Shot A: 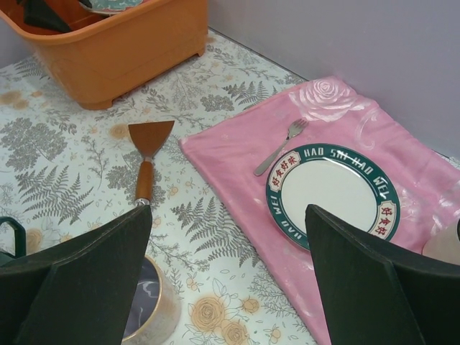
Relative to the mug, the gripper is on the right.
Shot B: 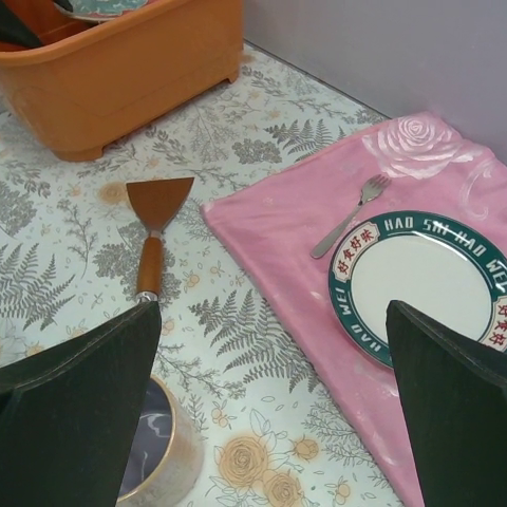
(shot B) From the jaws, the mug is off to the left as seen in the photo.
